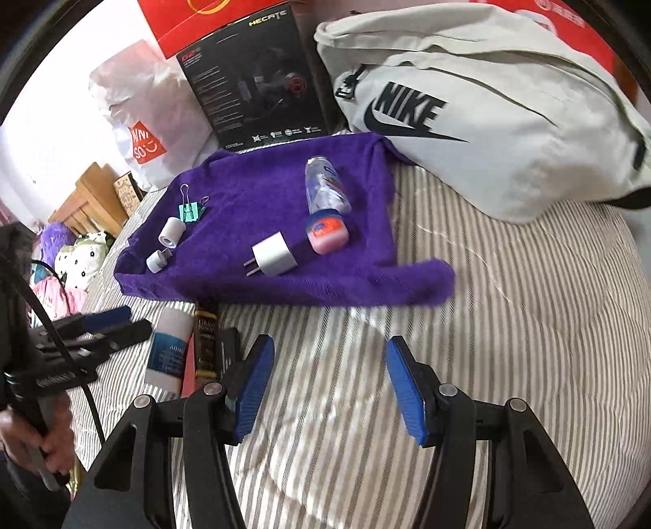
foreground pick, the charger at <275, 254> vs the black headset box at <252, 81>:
The charger.
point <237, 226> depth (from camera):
0.270 metres.
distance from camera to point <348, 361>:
0.170 metres.
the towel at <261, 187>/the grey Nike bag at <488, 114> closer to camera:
The grey Nike bag.
